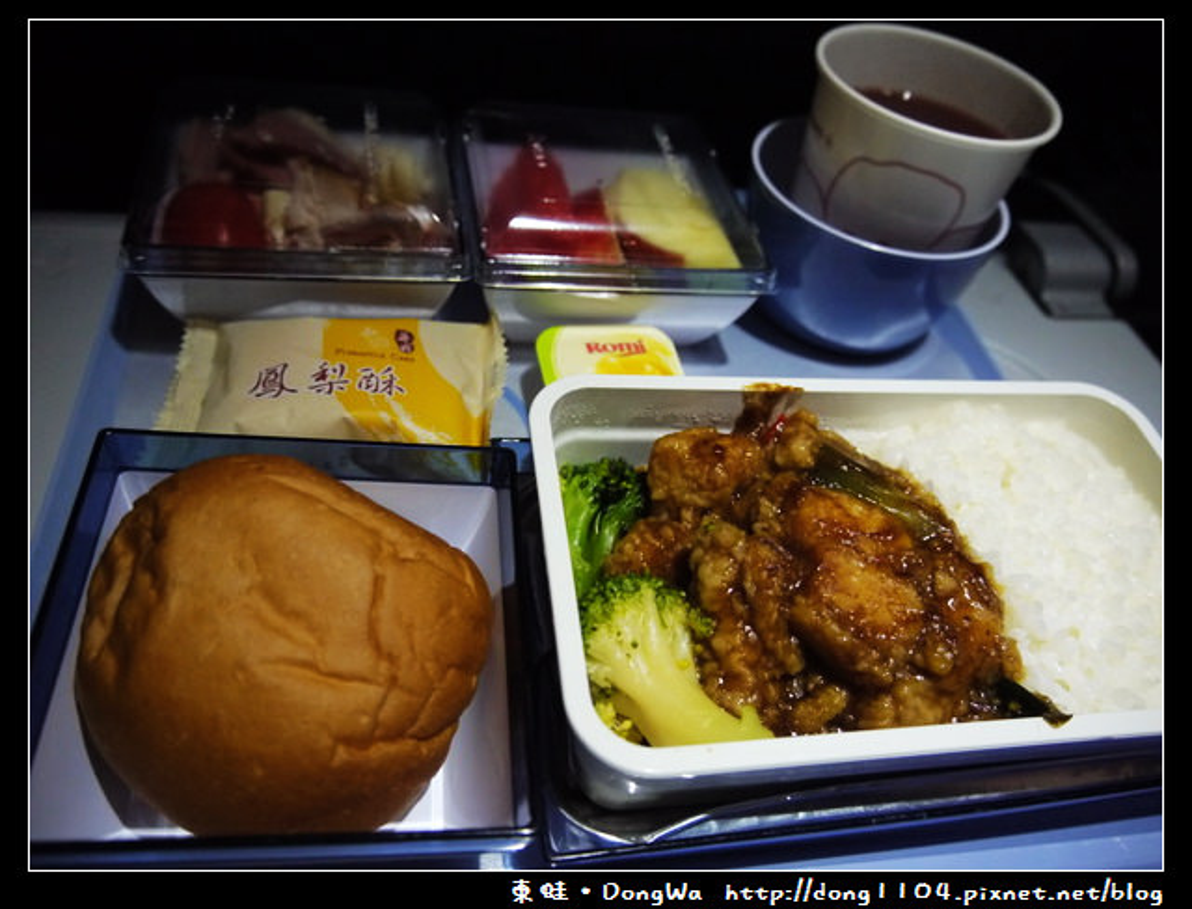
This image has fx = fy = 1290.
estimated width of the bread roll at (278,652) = 9.0 cm
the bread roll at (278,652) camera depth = 28.7 cm
